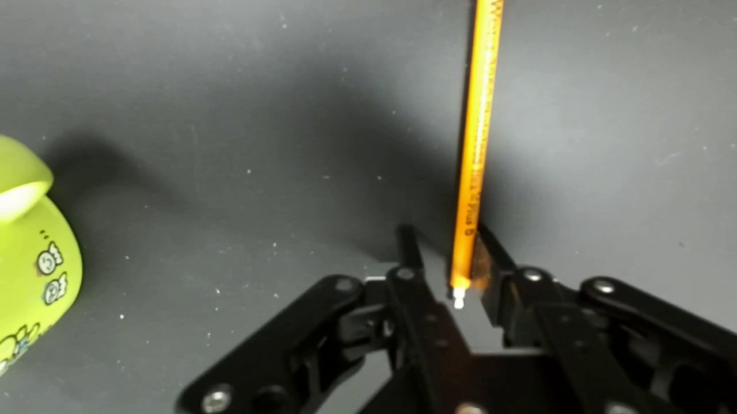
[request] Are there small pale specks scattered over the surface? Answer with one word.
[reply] Yes
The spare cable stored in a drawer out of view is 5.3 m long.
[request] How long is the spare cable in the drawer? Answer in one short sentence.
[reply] The spare cable is 5.3 m long.
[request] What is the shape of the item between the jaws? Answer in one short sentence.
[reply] It is long, thin and straight.
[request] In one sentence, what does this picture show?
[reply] A black gripper reaches around one end of an orange stick with printed lettering on a dark grey surface, with a lime-green object decorated with small drawings at the left edge.
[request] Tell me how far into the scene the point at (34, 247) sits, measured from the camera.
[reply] It's 0.148 m away.
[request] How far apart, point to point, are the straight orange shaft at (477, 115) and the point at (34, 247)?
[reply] It comes to 0.161 m.
